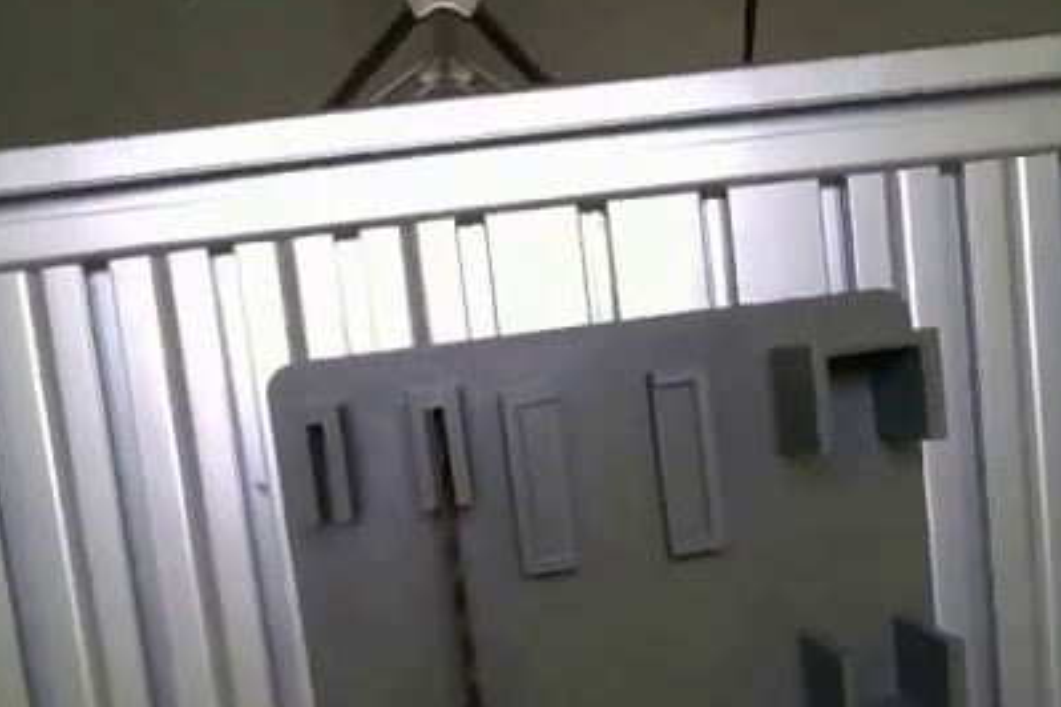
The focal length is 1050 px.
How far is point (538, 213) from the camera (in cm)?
33.6
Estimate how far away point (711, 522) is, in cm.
33.1
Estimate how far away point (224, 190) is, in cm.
33.1
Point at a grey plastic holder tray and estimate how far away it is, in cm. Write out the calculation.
Position in the image: (690, 490)
Edges: (306, 637), (929, 587)
Span in pixels = √((929 - 306)² + (637 - 587)²) = 625 px
Physical span ≈ 20.5 cm
Depth = focal length · physical span / span in pixels = 1050 · 20.5 / 625 = 34.4 cm
